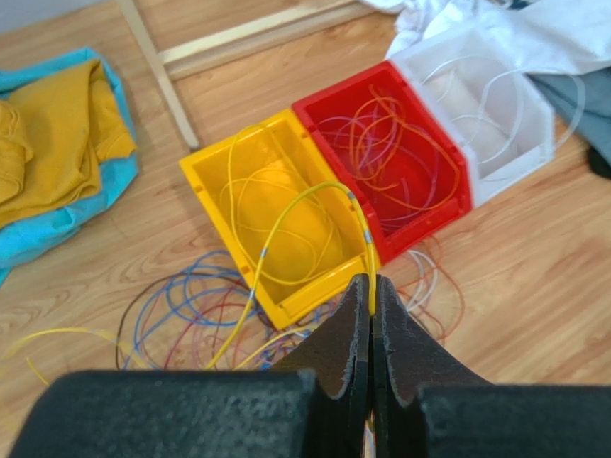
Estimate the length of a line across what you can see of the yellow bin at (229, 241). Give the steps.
Actual size ≈ 18.3 cm
Edge pixels: (238, 132), (332, 297)
Size in pixels = √((332 − 238)² + (297 − 132)²) = 190 px
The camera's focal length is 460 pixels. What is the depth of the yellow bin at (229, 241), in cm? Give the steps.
Distance from the camera = focal length × actual size / size in pixels = 460 × 18.3 / 190 = 44.3 cm
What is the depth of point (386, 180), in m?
0.527
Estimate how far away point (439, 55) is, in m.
0.532
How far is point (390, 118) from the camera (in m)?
0.501
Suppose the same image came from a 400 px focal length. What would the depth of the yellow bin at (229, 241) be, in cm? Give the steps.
Distance from the camera = focal length × actual size / size in pixels = 400 × 18.3 / 190 = 38.5 cm
